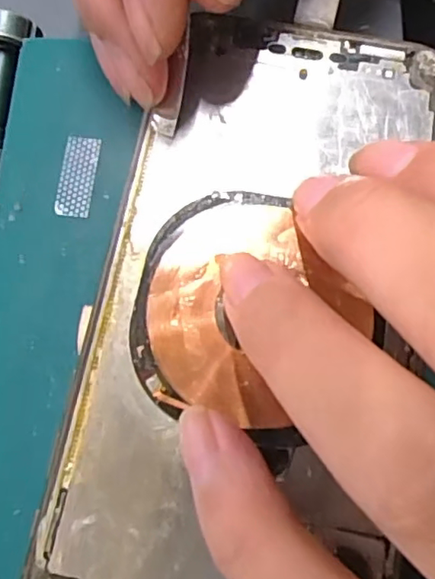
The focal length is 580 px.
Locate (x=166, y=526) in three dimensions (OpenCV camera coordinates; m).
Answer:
(-0.010, 0.045, 0.113)

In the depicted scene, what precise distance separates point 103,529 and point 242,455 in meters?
0.04

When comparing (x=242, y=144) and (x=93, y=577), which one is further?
(x=242, y=144)

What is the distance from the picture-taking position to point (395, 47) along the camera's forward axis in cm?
13.5

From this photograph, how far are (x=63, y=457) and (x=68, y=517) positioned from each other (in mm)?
11

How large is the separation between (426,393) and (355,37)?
0.301ft

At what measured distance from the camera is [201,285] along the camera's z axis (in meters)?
0.12

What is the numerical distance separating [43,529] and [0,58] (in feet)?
0.38

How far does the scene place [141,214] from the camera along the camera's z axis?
0.13m

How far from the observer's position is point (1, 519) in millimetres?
122

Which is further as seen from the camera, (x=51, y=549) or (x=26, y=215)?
(x=26, y=215)

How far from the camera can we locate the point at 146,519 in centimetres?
11.3

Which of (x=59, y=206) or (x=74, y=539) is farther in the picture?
(x=59, y=206)

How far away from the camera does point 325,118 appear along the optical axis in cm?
13.2

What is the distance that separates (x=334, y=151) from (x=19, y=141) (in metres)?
0.08

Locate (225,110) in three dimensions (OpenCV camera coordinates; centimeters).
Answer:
(0.2, -4.2, 13.3)

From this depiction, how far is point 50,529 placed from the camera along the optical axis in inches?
4.44

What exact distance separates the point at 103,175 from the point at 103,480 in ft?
0.23

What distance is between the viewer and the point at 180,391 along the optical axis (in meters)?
0.12

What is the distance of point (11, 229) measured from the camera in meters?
0.13

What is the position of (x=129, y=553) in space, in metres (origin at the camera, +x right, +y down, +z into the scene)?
(-0.017, 0.050, 0.112)
